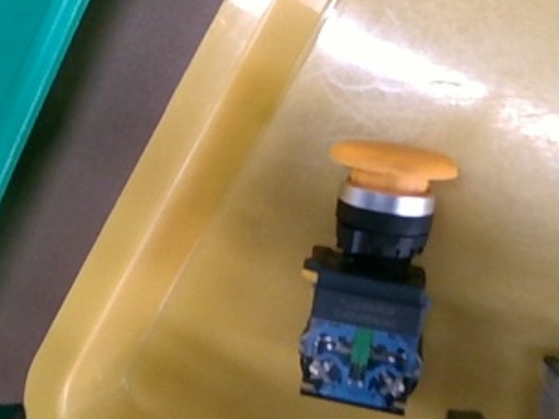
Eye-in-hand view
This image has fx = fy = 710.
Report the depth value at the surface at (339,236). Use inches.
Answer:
8.5 inches
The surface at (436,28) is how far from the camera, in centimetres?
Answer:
22.5 centimetres
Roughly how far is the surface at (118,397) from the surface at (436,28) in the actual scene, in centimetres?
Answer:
16.7 centimetres
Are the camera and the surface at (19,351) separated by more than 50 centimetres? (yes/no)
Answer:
no
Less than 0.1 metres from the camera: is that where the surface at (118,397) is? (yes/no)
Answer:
no
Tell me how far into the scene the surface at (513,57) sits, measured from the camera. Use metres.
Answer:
0.222 metres
